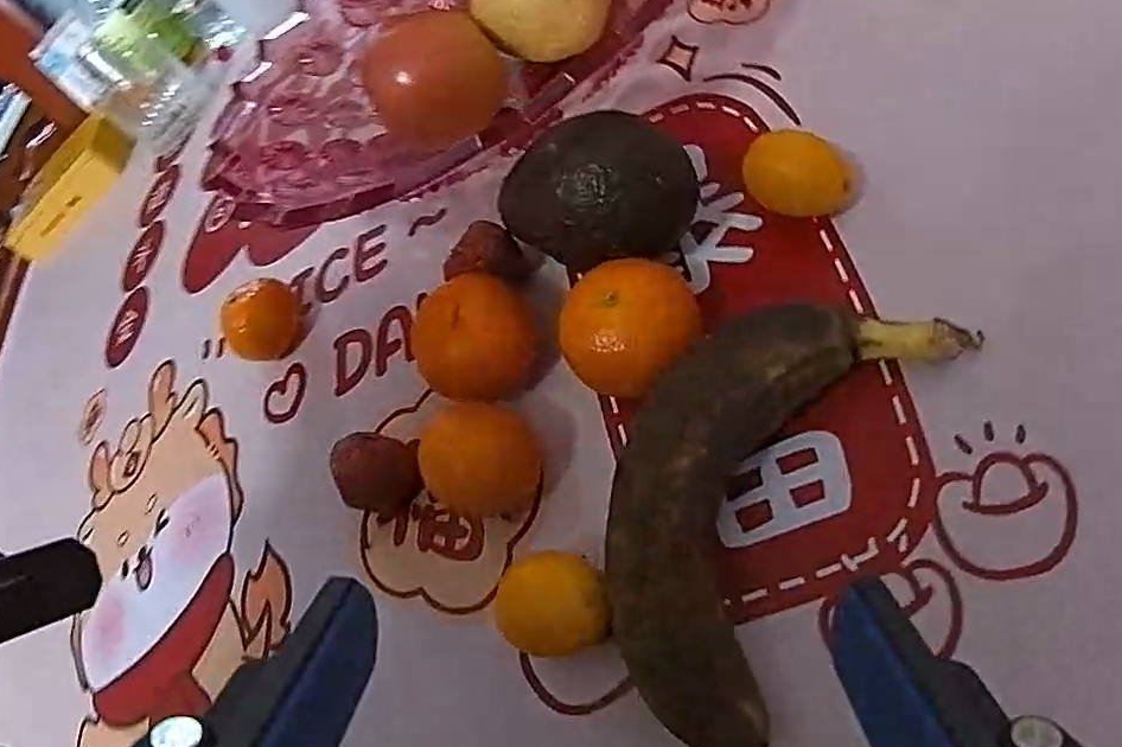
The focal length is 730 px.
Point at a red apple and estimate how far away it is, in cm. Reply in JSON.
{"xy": [437, 70], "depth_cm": 28.6}
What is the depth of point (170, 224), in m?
0.459
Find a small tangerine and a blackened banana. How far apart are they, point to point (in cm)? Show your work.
Small tangerine: at (552, 604), depth ≈ 19.6 cm
Blackened banana: at (692, 527), depth ≈ 18.9 cm
Gap in the image plane ≈ 4.4 cm
Depth gap = 19.6 - 18.9 = 0.7 cm
Straight-line distance = √(gap in the image plane² + depth gap²) = √(4.4² + 0.7²) = 4.5 cm
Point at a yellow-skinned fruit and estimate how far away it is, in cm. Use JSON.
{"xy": [540, 1], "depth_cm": 28.6}
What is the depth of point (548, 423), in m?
0.252
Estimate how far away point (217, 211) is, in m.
0.429
